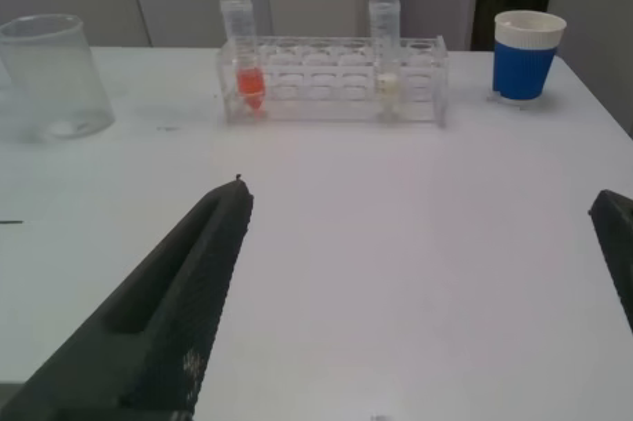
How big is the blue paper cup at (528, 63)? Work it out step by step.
Real size ≈ 10.3 cm
Endpoints: (527, 100), (531, 12)
Apparent size = √((531 − 527)² + (100 − 12)²) = 88 px
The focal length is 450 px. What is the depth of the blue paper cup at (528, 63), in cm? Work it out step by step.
Distance = focal length × real size ÷ apparent size = 450 × 10.3 ÷ 88 = 52.7 cm
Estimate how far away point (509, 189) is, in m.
0.400
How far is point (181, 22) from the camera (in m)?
1.359
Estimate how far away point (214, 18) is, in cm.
134.6
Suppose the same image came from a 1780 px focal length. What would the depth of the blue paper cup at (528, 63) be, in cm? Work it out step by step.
Distance = focal length × real size ÷ apparent size = 1780 × 10.3 ÷ 88 = 208.3 cm
